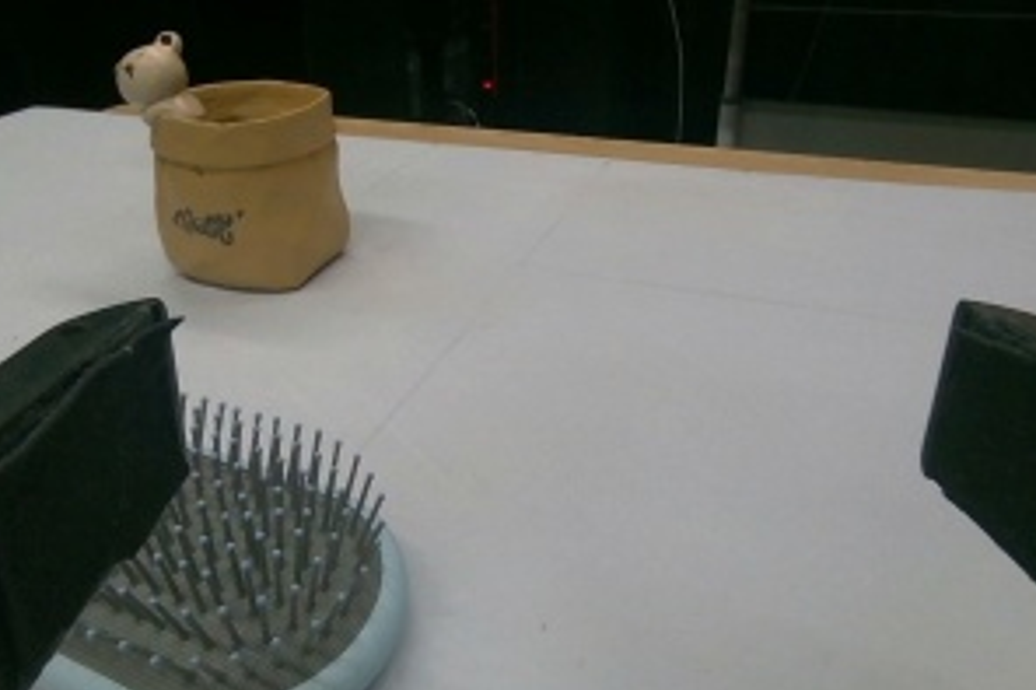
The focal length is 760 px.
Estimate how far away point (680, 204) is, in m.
0.40
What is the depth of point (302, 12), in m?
1.47
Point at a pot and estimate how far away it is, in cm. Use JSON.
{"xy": [246, 187], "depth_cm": 30.7}
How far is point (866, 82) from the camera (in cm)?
153.8
